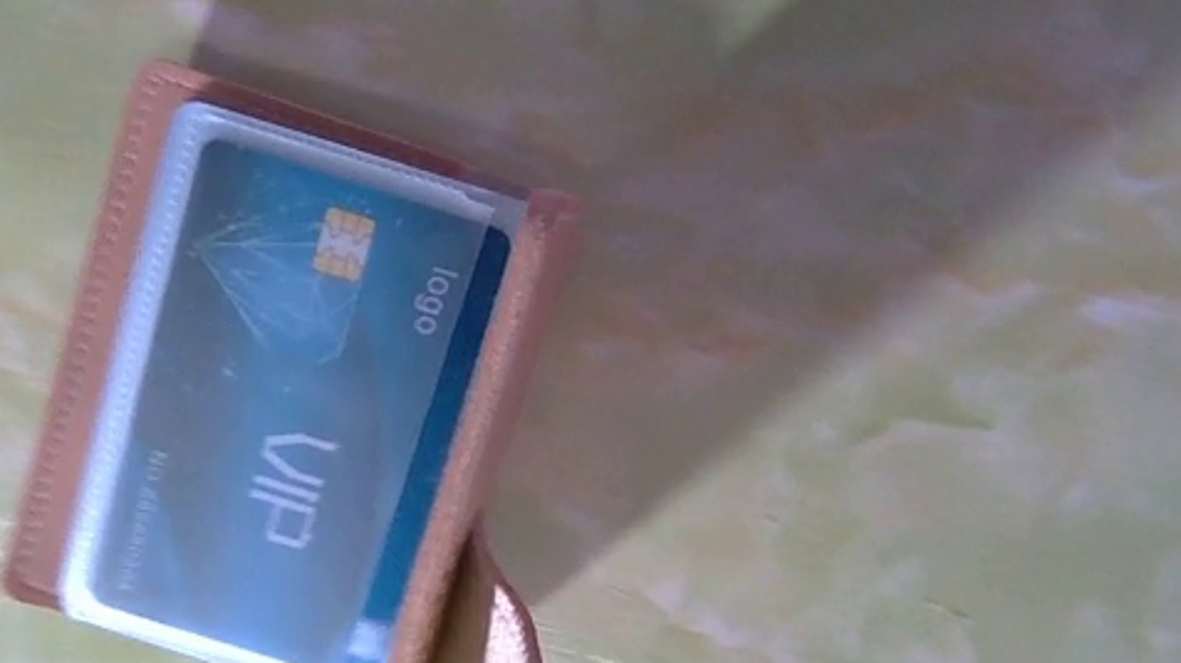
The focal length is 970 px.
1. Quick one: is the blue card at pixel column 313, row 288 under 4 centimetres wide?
Nope
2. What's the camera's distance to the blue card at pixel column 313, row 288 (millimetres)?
165 millimetres
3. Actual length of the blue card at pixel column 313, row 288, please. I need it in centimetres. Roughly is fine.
9 centimetres
